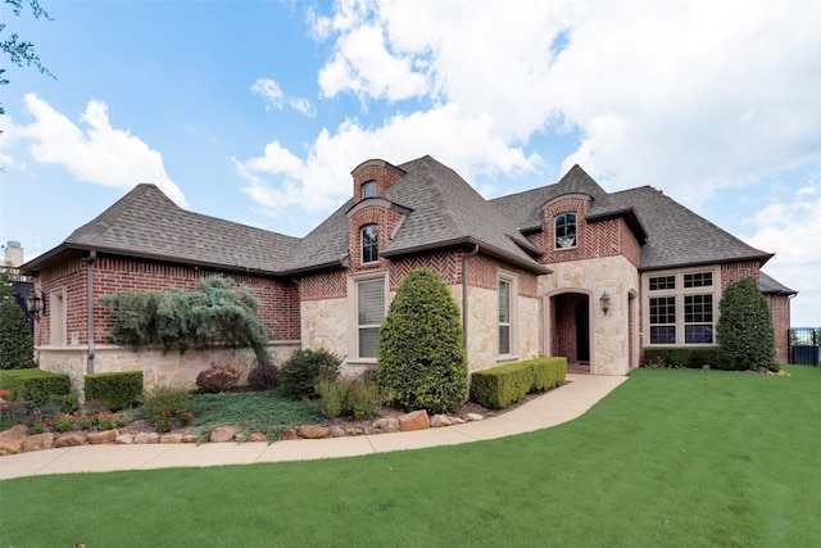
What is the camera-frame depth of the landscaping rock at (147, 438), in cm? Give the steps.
Edges: (134, 438), (158, 438)
Real size across the view ~ 38.3 cm
Apparent size = 158 - 134 = 24 px
Focal length ~ 370 px
Depth = focal length * real size / apparent size = 370 * 38.3 / 24 = 590.5 cm
